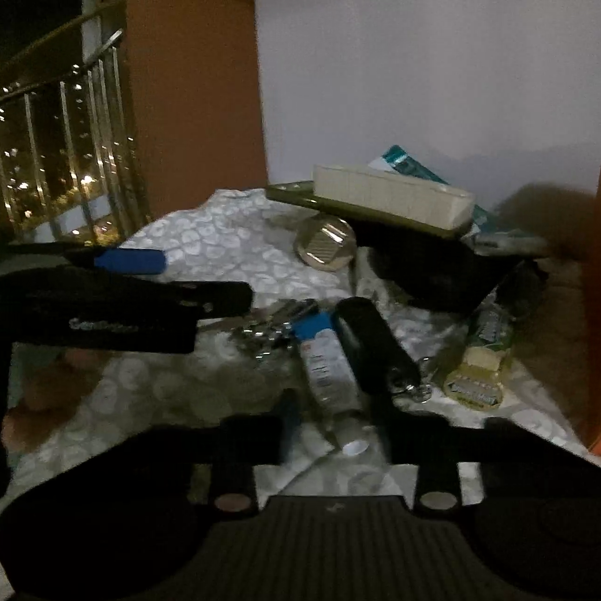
<question>Comparing closeness to the camera, which of these claims is accurate: the brass knob is nearer or the green packet at (481, 359) is nearer?</question>
<answer>The green packet is nearer.</answer>
<question>In this photo, which way should my eyes move to go from the green packet at (481, 359) to the brass knob, right or left?</question>
<answer>Left.</answer>
<question>If the brass knob is struck on the side facing away from the green packet at (481, 359), which way does it get knocked from the camera's view, left or right?</question>
<answer>Right.</answer>
<question>Would it be incorrect to say the teal-and-white tube sits farther from the lens than the green packet at (481, 359)?</question>
<answer>No.</answer>
<question>To tow the teal-and-white tube toward the nearer side edge of the picture, do you pull it left?</question>
<answer>No.</answer>
<question>For the teal-and-white tube to be deleted by the crop, which half of the frame should be trimmed off, right or left?</question>
<answer>Right.</answer>
